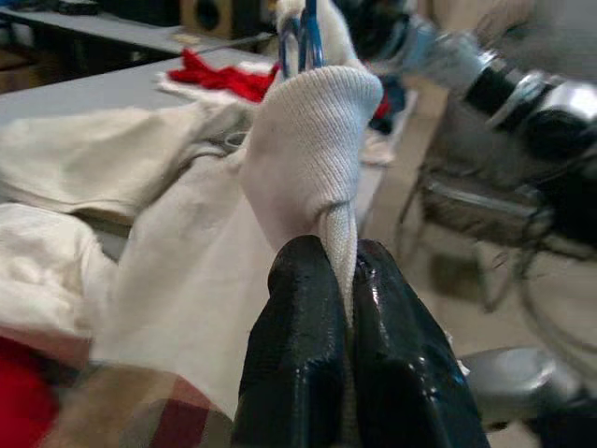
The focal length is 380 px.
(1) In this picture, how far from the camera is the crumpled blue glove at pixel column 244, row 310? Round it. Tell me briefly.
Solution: This photo doesn't show any crumpled blue glove.
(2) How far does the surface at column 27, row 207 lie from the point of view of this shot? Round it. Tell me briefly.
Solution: Maybe 0.40 meters.
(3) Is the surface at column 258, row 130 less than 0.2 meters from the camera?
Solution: yes
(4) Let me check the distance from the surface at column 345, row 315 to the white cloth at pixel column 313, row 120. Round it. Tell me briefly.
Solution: That's roughly 0.04 meters.
